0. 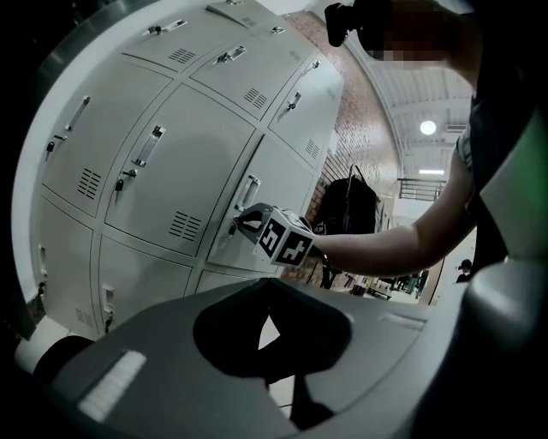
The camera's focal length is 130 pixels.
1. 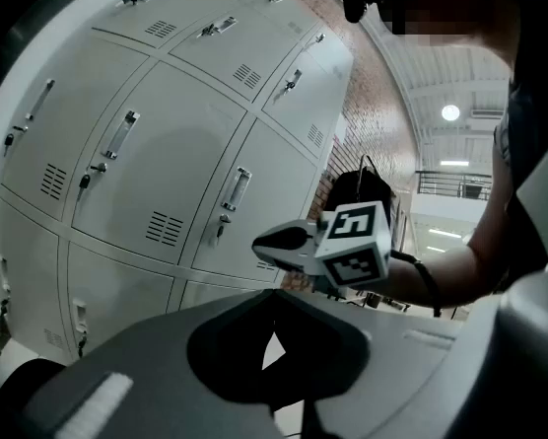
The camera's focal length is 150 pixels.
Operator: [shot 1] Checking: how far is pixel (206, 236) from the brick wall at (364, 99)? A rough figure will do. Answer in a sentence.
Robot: The distance of pixel (206, 236) from the brick wall at (364, 99) is about 2.53m.
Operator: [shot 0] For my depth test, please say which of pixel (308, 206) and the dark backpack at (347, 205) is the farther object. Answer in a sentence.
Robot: Out of pixel (308, 206) and the dark backpack at (347, 205), the one further from the camera is the dark backpack at (347, 205).
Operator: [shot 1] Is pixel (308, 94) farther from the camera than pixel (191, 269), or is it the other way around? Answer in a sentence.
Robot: Between pixel (308, 94) and pixel (191, 269), the greater distance from the camera belongs to pixel (308, 94).
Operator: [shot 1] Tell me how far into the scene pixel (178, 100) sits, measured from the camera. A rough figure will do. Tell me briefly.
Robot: Looking through the camera, pixel (178, 100) is about 0.24m away.
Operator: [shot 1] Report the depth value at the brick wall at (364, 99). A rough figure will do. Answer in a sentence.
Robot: By my estimate, the brick wall at (364, 99) is 1.54m from the camera.
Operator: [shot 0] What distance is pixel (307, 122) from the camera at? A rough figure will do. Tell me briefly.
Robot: Pixel (307, 122) is at a depth of 0.45m.
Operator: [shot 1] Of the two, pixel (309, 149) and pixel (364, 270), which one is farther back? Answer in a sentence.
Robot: Out of pixel (309, 149) and pixel (364, 270), the one further from the camera is pixel (309, 149).
